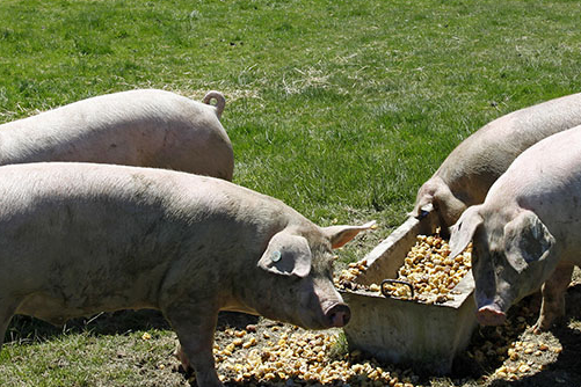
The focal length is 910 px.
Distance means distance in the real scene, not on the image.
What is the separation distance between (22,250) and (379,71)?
26.6ft

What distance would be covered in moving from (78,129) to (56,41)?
8729 mm

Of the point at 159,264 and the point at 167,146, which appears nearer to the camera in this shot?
the point at 159,264

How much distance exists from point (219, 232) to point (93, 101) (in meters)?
2.07

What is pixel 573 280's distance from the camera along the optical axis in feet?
20.2

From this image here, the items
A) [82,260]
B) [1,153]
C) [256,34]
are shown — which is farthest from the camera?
[256,34]

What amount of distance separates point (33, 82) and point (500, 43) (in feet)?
21.4

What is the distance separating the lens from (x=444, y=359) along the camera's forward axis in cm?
494

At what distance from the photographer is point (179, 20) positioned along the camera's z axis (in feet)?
51.6

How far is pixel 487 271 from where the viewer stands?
4.55m

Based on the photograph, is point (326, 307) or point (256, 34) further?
point (256, 34)

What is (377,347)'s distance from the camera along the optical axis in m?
5.16

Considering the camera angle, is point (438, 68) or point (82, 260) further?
point (438, 68)

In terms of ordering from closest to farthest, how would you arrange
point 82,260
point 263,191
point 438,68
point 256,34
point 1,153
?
point 82,260
point 1,153
point 263,191
point 438,68
point 256,34

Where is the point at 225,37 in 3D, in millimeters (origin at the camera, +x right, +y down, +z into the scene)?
(-1021, -2464, 14366)

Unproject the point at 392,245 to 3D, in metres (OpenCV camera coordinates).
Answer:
(0.64, 0.32, 5.72)

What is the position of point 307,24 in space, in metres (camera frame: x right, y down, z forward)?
(0.30, -2.87, 15.39)

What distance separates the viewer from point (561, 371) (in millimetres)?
4818

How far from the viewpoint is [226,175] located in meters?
6.49

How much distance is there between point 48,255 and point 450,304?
80.2 inches

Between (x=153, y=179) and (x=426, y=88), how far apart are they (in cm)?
651

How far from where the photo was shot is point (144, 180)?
4.70 meters

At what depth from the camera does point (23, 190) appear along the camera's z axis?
14.3ft
